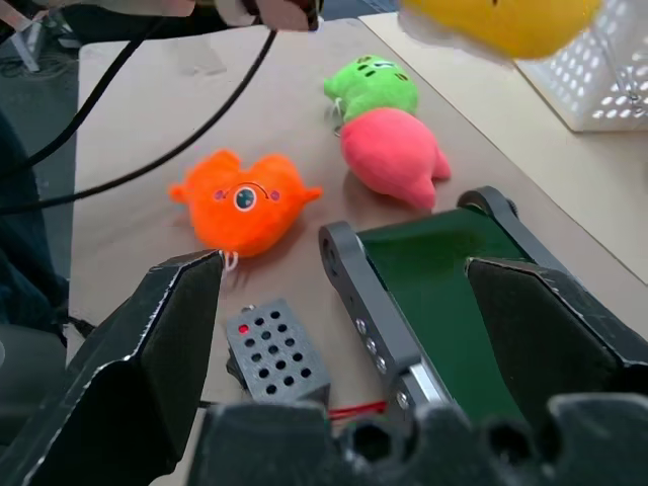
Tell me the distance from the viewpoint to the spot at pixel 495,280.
8.8 centimetres.
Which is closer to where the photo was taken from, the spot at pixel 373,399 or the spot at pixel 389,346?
The spot at pixel 389,346.
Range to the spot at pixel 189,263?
8.0 centimetres.
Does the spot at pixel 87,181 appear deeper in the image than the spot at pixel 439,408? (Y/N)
Y.
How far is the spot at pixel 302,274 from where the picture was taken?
28.1 centimetres.
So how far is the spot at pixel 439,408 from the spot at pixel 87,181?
36.8 centimetres.
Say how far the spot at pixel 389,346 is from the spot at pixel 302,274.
11.1 centimetres.
